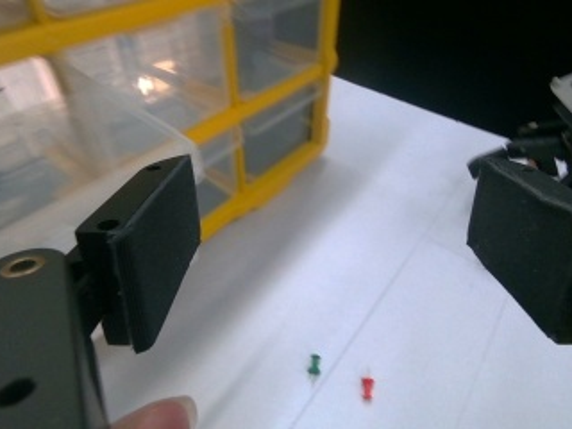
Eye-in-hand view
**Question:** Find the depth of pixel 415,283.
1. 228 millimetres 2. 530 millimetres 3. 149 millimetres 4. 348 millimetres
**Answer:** 4.

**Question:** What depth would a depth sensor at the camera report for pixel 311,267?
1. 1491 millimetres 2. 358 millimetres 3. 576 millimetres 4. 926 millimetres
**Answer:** 2.

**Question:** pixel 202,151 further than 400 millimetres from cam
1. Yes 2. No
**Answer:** 2.

